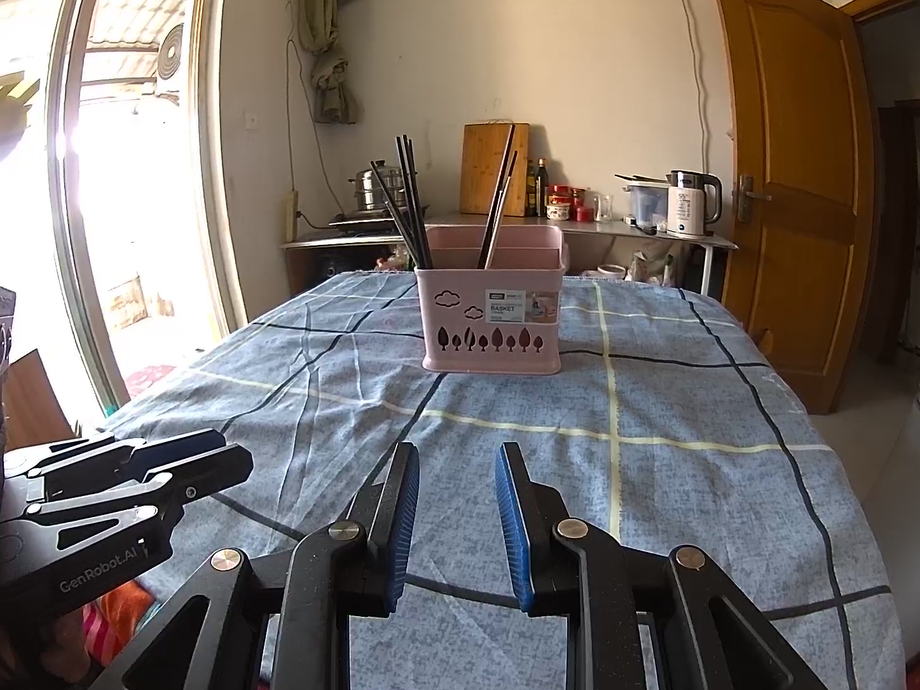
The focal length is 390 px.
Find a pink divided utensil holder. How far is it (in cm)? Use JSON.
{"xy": [493, 318], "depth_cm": 38.4}
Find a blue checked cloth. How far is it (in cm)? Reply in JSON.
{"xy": [666, 434], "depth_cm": 28.2}
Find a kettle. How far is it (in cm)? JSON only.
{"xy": [687, 186], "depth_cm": 106.6}
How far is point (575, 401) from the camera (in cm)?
34.1
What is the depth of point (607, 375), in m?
0.37
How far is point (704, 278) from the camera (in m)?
1.16
